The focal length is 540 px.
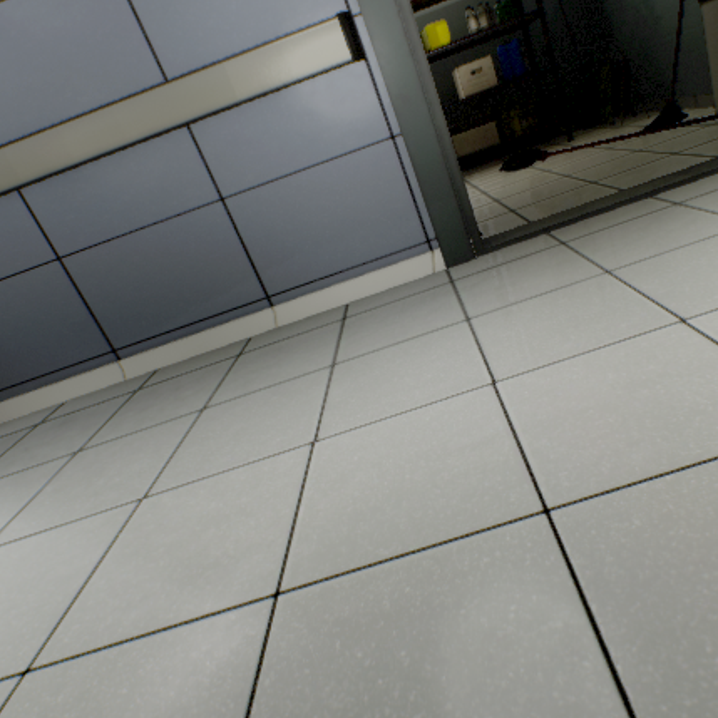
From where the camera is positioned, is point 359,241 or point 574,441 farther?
point 359,241

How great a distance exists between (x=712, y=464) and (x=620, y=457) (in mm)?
149

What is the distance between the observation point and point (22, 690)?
1.06m

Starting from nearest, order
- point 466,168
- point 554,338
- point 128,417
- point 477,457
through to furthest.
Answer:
point 477,457 < point 554,338 < point 128,417 < point 466,168

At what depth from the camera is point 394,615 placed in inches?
33.7

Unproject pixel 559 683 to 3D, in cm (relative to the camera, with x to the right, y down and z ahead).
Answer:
(25, 40, 66)

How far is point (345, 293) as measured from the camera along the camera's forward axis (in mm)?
2572

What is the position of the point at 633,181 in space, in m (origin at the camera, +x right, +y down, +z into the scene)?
(1.48, -0.95, 2.68)

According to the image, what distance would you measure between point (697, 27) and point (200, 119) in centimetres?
388

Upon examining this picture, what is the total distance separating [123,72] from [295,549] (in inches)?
83.9

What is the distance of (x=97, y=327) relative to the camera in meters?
2.73

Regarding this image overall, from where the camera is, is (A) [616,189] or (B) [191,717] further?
(A) [616,189]

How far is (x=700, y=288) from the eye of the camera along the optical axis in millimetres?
1378

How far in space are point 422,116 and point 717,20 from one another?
1873mm

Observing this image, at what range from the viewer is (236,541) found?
1202 millimetres

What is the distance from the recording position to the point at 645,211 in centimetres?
215

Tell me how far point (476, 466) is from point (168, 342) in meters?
2.04

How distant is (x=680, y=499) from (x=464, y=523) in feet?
1.18

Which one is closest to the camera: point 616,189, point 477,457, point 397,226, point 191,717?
point 191,717

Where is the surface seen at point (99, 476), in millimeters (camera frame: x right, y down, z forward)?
(-807, 363, 1823)

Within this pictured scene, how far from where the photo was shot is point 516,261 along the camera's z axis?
86.3 inches

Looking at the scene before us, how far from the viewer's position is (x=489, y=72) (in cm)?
472

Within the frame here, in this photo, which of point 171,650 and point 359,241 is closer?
point 171,650
